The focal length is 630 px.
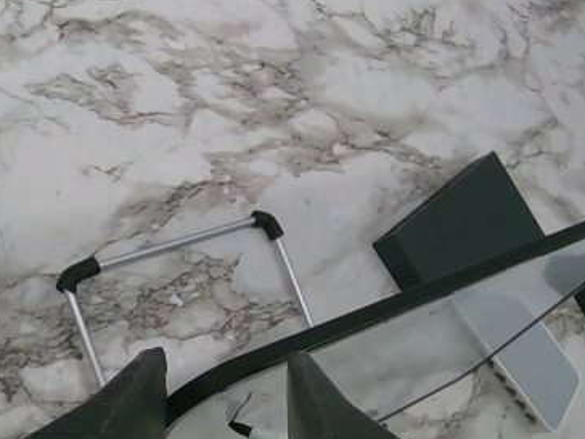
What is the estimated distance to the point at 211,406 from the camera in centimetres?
15.1

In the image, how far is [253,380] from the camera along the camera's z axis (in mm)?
154

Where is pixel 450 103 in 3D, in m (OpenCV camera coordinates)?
(0.142, -0.103, 0.590)

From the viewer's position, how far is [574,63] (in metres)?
0.74

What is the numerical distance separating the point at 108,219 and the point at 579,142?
20.88 inches

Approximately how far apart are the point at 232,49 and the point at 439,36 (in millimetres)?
237

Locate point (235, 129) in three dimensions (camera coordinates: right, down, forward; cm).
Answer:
(-4.0, -6.2, 44.4)

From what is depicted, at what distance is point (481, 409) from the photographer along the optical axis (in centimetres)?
48.7

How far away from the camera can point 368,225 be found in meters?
0.48

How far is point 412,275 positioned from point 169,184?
18.8cm

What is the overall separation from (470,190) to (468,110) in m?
0.11

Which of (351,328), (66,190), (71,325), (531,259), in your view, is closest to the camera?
(351,328)

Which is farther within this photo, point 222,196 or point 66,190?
point 222,196

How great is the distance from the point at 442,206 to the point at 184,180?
0.683 feet

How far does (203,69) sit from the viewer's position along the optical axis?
44.6 centimetres

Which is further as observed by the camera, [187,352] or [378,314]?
[187,352]

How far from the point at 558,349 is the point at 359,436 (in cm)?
49.1

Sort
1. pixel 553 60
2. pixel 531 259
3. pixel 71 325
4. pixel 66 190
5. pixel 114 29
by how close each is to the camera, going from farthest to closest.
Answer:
pixel 553 60
pixel 114 29
pixel 66 190
pixel 71 325
pixel 531 259

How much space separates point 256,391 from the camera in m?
0.16

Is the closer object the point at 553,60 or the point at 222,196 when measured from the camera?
the point at 222,196

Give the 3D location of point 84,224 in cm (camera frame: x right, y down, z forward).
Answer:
(-12.1, 0.3, 36.0)

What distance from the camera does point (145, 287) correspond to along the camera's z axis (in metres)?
0.37

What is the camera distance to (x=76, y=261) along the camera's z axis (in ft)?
1.15
